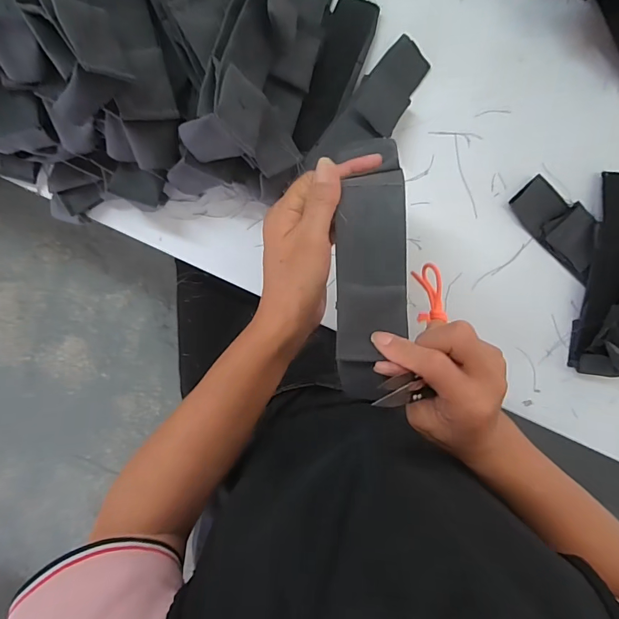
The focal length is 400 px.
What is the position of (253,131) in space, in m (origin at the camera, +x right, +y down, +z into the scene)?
(-0.046, -0.144, 0.326)

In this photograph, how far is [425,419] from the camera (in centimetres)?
25.6

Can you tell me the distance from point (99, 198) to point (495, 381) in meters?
0.408

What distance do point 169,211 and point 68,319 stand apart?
1.116 metres

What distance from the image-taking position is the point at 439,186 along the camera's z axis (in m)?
0.416

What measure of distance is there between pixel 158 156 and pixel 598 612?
413 millimetres

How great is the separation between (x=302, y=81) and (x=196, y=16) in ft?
0.326

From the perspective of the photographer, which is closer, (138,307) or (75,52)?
(75,52)

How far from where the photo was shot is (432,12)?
40.2 cm

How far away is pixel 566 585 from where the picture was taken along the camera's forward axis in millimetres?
204

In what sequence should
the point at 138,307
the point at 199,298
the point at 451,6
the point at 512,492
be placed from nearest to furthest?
the point at 512,492
the point at 451,6
the point at 199,298
the point at 138,307

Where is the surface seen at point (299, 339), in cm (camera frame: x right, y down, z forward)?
(-0.7, 2.1, 28.6)

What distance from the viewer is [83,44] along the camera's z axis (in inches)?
10.49

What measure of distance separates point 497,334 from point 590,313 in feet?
0.292

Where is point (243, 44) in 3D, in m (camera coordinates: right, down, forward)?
(-0.053, -0.211, 0.321)

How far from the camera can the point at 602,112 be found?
0.404 meters

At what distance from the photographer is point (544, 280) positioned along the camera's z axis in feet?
1.384

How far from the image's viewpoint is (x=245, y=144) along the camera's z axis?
0.322 meters

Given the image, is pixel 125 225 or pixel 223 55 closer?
pixel 223 55

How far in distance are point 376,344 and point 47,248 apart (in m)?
1.345

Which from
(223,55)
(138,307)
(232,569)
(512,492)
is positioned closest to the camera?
(232,569)

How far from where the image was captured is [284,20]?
327mm

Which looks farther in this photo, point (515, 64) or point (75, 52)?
point (515, 64)
